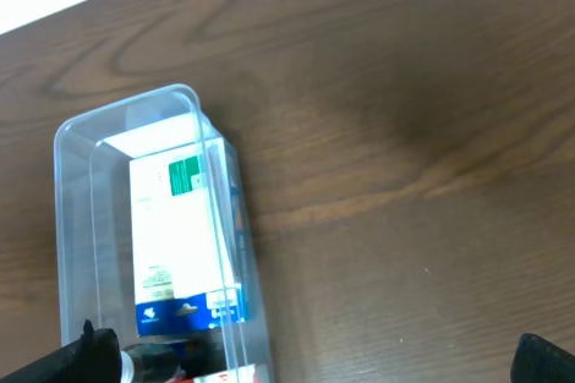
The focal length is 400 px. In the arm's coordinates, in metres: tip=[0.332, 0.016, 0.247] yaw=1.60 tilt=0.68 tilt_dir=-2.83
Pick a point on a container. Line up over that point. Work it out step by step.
Container: at (149, 258)
Going straight down, the gripper lands at: (383, 323)
Gap right in the picture ~ -0.203 m
Gap up in the picture ~ 0.055 m
Picture right, in the arm's axes = (cos(yaw), sin(yaw)) = (cos(1.60), sin(1.60)) = (-0.029, 1.000)
Picture up, in the arm's axes = (-sin(yaw), cos(yaw)) = (-1.000, -0.029)
Move = gap right * picture right + gap up * picture up = -0.203 * (-0.029, 1.000) + 0.055 * (-1.000, -0.029) = (-0.049, -0.205) m
Goal = tip + move = (0.332, 0.016) + (-0.049, -0.205) = (0.283, -0.189) m
Length of the move = sqrt((-0.049)**2 + (-0.205)**2) = 0.211 m
Lined up before the move (within 0.02 m)? 0.211 >= 0.02, so no
